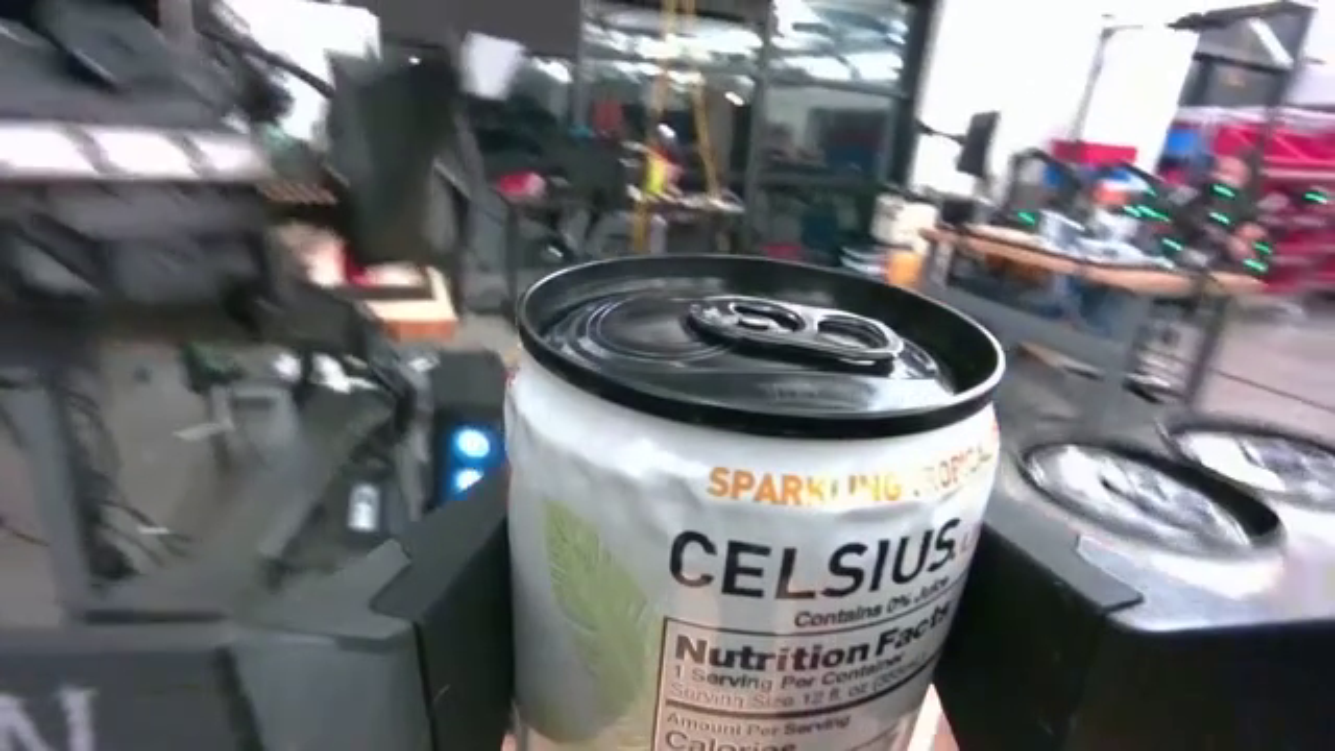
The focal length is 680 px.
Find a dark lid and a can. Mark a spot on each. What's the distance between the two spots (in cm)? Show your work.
Dark lid: pixel (747, 345), depth ≈ 7.3 cm
Can: pixel (754, 424), depth ≈ 5.8 cm
Offset in the image plane ≈ 0.7 cm
Depth offset = 7.3 − 5.8 = 1.5 cm
Total distance = √(offset in the image plane² + depth offset²) = √(0.7² + 1.5²) = 1.7 cm
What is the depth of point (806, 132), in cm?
479.4
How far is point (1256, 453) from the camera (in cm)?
18.4
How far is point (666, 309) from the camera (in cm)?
8.1
